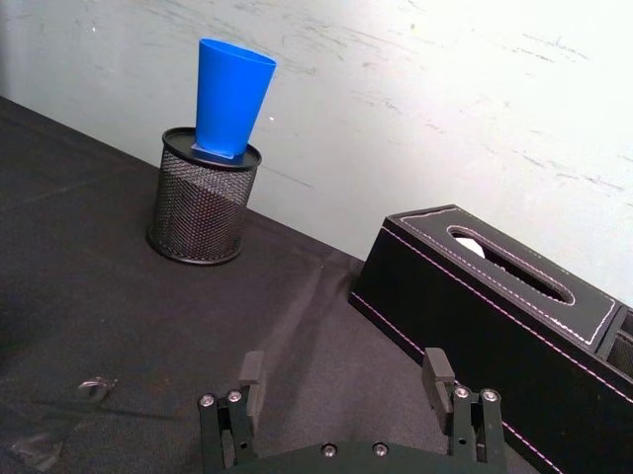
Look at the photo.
Which has more distance from the camera: the blue cup at (230, 98) or the spot at (143, 419)? Format: JSON
Answer:
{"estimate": "blue cup at (230, 98)"}
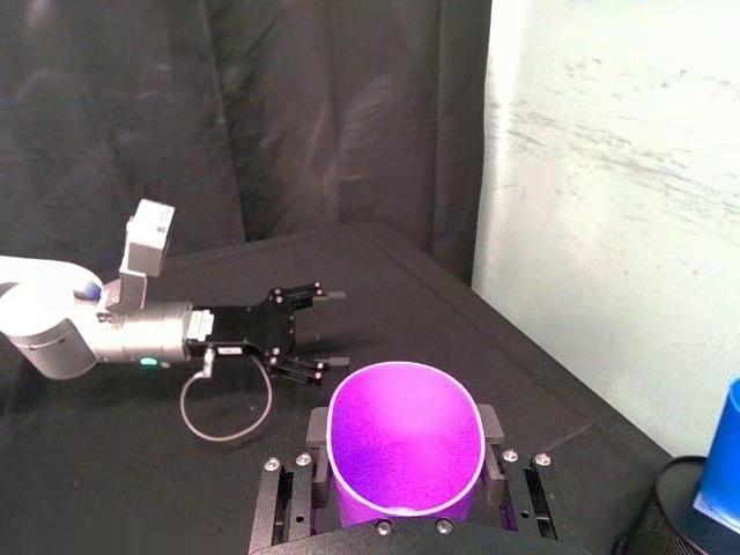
Which has more distance from the camera: the blue cup at (718, 463) or the purple cup at (406, 452)? Format: JSON
Answer:
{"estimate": "blue cup"}
